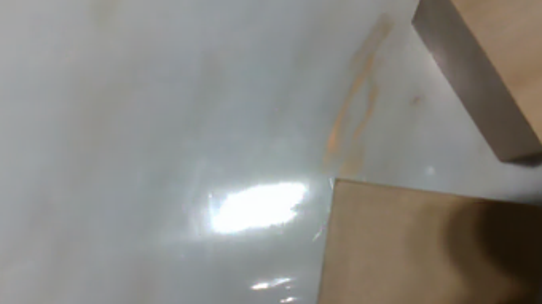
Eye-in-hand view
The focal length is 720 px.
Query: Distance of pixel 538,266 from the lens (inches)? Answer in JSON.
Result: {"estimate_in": 7.4}
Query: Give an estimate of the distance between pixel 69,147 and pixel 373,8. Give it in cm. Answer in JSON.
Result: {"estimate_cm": 12.1}
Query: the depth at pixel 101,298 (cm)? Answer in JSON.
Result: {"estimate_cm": 26.1}
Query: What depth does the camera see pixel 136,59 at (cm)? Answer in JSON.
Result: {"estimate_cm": 26.7}
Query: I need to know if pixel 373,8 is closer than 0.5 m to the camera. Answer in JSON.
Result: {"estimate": true}
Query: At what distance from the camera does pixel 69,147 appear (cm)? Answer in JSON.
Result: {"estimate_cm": 26.7}
